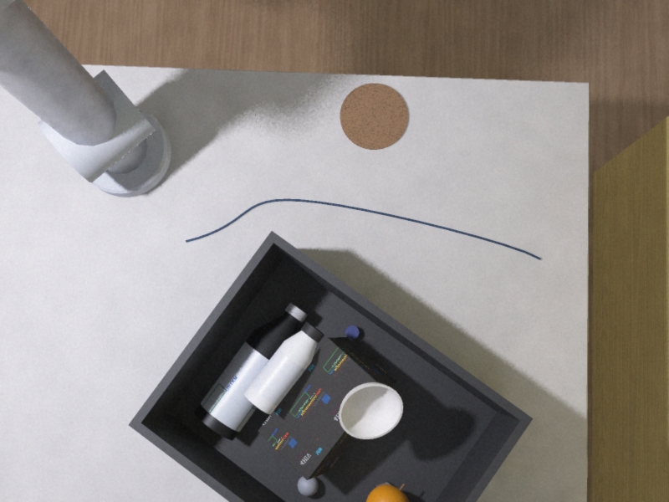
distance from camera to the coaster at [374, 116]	1.26 m
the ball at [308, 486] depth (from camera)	1.16 m
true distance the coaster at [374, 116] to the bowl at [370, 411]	0.44 m
